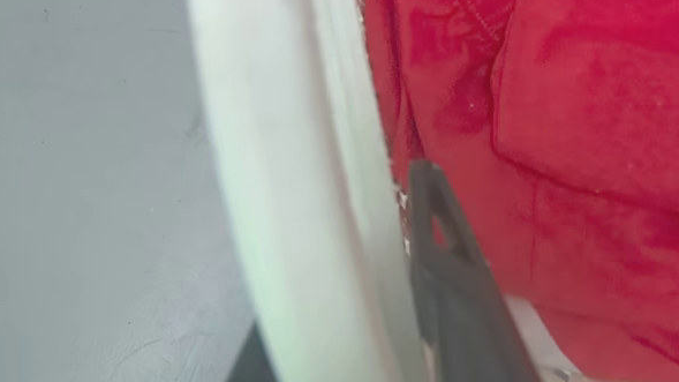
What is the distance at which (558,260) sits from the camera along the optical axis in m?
0.193

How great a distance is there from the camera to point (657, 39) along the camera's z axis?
17.6 centimetres

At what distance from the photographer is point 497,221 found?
7.85 inches

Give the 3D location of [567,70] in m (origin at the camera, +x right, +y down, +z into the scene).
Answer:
(0.075, -0.039, 0.178)

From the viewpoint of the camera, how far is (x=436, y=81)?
20.2 cm

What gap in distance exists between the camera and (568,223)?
0.626 feet

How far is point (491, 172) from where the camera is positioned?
0.649 ft

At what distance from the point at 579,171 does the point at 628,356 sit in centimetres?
7.0

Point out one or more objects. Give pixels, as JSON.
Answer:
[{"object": "white side handle", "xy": [264, 90]}]

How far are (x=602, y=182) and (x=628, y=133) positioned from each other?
18mm

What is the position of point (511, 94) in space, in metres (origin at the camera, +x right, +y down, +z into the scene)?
(0.058, -0.032, 0.184)

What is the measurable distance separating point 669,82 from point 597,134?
1.10 inches

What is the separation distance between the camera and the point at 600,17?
17.9 cm

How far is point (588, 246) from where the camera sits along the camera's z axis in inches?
7.43
